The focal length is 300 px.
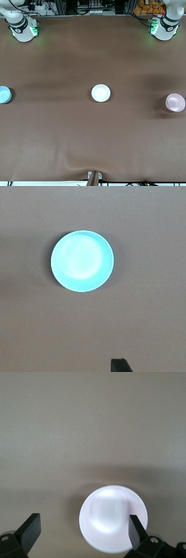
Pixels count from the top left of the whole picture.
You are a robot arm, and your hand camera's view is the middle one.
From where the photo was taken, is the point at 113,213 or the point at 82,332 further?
the point at 82,332

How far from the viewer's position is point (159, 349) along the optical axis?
2.228 feet

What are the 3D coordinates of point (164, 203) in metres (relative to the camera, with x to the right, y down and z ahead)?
(0.139, -0.147, 0.596)

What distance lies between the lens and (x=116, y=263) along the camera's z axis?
61.4 centimetres

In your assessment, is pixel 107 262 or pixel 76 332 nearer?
pixel 107 262

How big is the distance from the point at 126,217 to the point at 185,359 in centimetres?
33.8

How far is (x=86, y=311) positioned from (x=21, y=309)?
5.42 inches

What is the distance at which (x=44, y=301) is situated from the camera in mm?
614

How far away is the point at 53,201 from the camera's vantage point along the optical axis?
0.562 metres

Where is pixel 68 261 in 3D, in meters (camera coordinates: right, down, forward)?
(-0.050, -0.035, 0.592)

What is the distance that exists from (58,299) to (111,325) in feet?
0.420

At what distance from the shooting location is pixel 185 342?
683 millimetres

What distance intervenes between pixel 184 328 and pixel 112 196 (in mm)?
320

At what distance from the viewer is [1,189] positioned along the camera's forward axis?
0.541 metres

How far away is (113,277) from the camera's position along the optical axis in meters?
0.622

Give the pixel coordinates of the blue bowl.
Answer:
(82, 261)

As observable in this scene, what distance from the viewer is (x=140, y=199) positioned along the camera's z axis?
58.7cm
